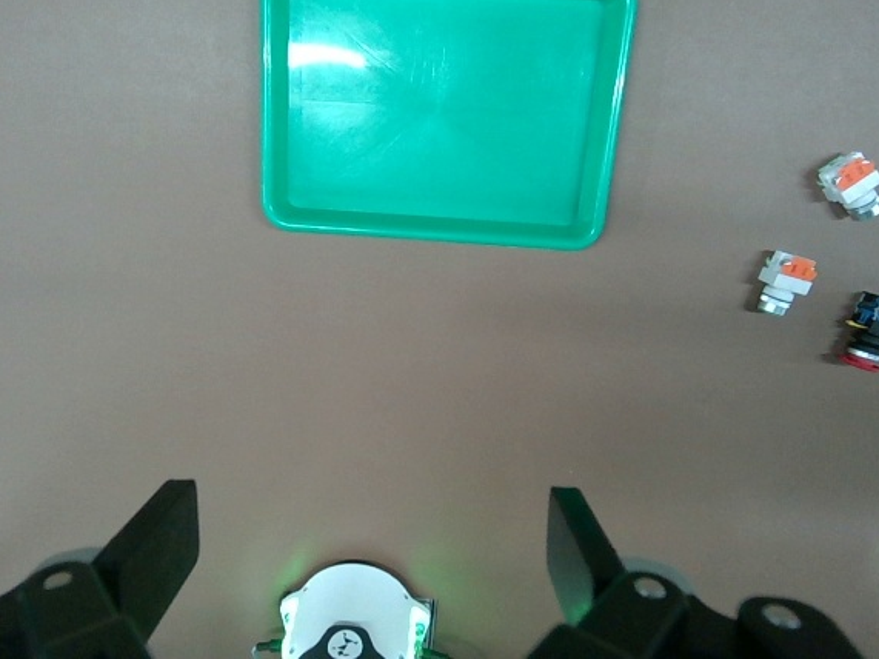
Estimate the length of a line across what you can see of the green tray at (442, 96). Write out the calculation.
Actual size ~ 33.3 cm
Opposite edges: (264, 90), (619, 111)
Size in the image = sqrt((619 - 264)**2 + (111 - 90)**2) = 356 px
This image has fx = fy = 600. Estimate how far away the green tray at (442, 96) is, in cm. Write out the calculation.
Depth = focal length * actual size / size in the image = 600 * 33.3 / 356 = 56.1 cm
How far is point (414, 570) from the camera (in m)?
0.739
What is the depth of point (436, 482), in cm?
70.3
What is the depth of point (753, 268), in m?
0.620
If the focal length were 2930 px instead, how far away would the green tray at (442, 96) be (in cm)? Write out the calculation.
Depth = focal length * actual size / size in the image = 2930 * 33.3 / 356 = 274.1 cm
